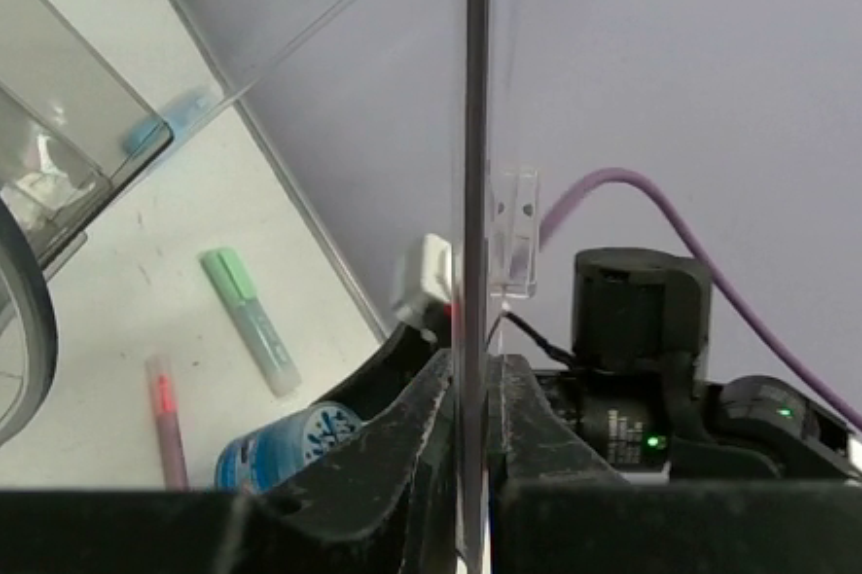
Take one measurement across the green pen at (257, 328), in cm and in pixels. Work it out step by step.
Real size ~ 11.8 cm
Edge pixels: (214, 249), (291, 389)
Size in the image = sqrt((291 - 214)**2 + (389 - 249)**2) = 160 px
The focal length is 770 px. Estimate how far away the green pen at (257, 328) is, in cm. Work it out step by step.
Depth = focal length * real size / size in the image = 770 * 11.8 / 160 = 56.8 cm
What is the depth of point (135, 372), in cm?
47.3
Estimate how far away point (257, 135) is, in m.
0.719
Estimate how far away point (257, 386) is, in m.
0.550
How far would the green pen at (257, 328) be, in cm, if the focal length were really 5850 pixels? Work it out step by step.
Depth = focal length * real size / size in the image = 5850 * 11.8 / 160 = 431.4 cm
